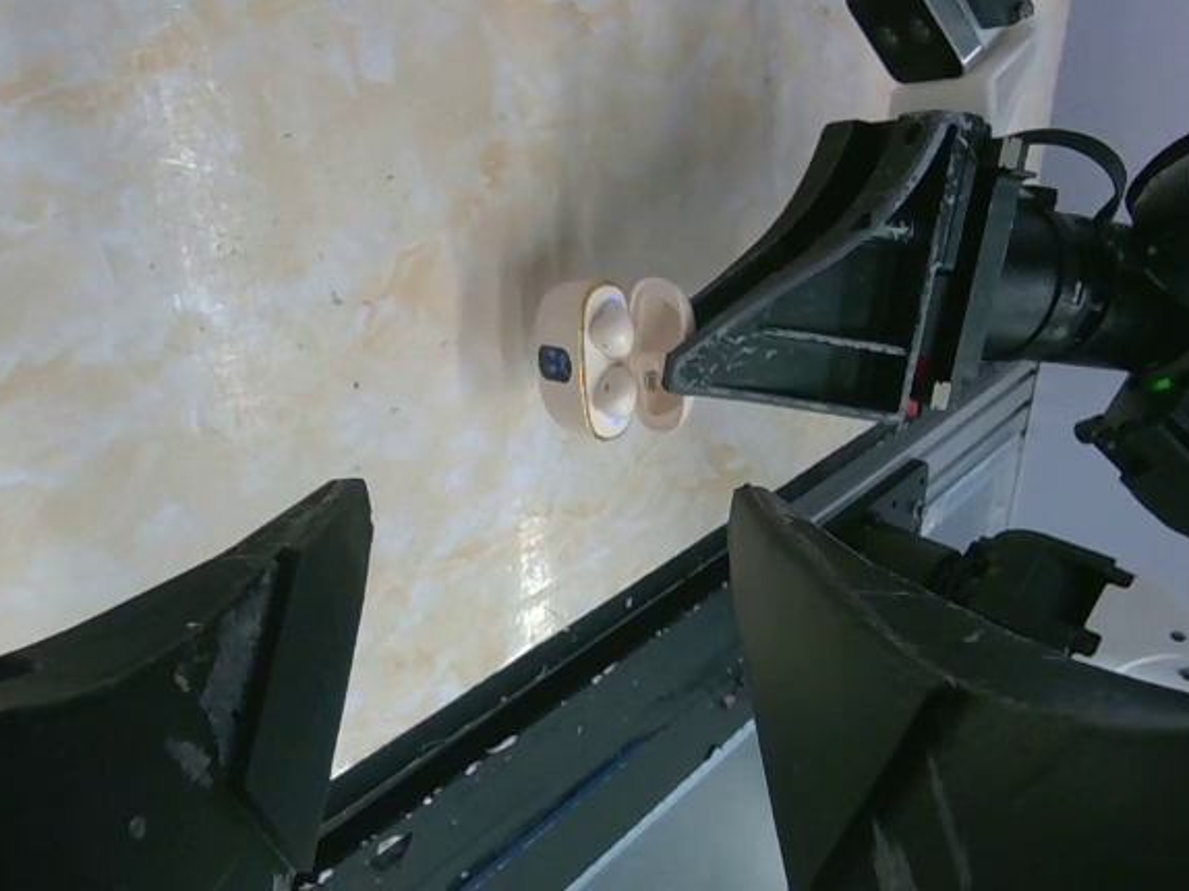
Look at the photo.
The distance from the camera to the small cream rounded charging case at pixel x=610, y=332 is 29.0 centimetres.
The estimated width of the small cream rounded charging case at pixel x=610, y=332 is 4.4 centimetres.
